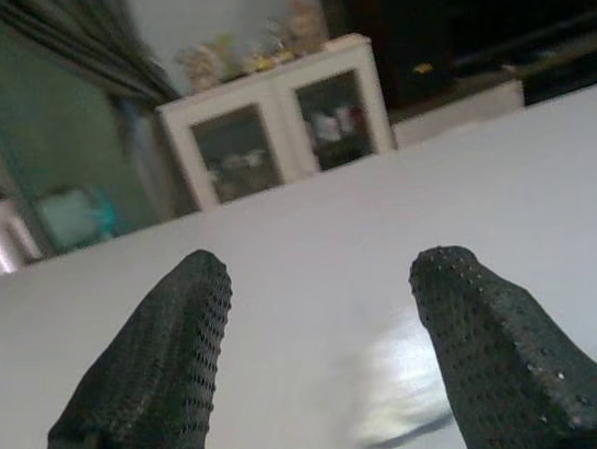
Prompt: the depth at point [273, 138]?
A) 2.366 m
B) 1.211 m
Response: B

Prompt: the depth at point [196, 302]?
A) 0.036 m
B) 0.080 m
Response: B

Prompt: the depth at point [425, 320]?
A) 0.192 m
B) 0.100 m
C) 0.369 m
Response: B

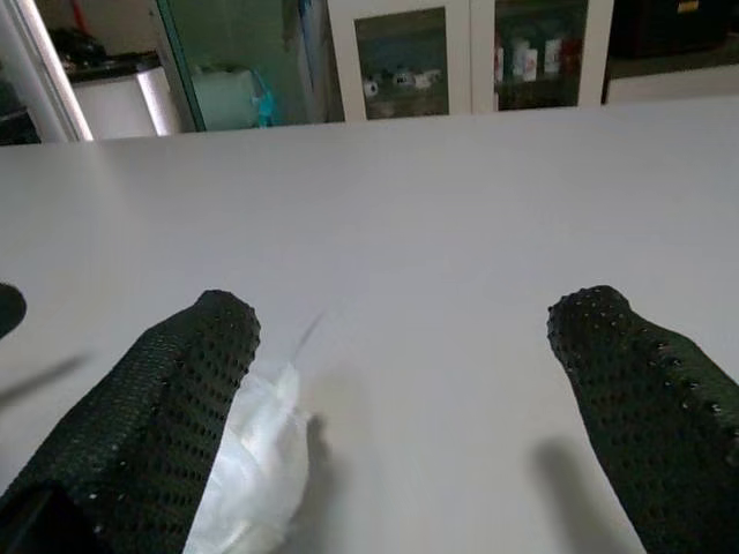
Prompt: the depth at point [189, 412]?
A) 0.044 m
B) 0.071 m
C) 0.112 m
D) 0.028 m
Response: B

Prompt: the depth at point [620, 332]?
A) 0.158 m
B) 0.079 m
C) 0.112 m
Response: B

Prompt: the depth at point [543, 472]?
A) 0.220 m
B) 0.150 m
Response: B

